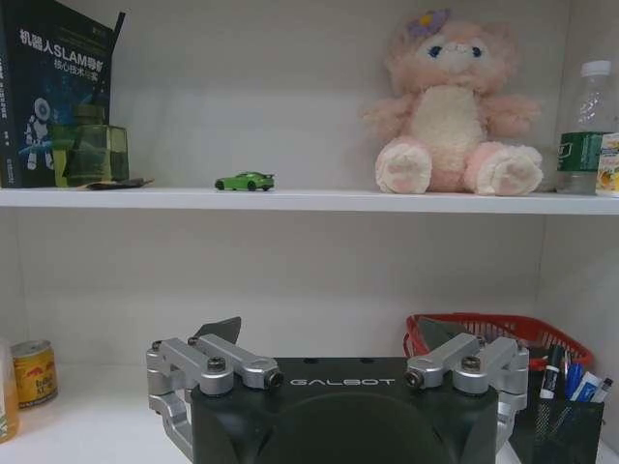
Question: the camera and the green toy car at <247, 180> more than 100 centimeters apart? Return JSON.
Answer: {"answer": false}

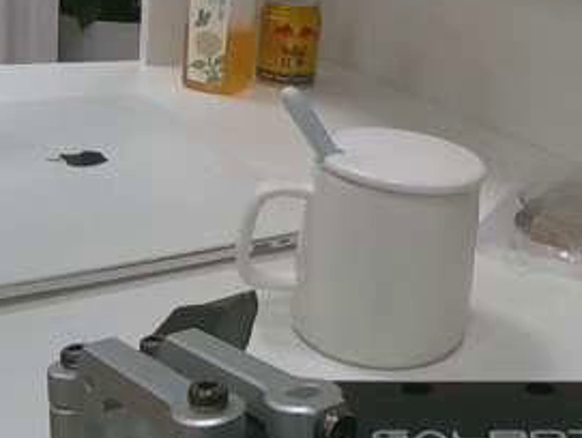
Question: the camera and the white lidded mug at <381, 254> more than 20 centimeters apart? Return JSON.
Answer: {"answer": true}

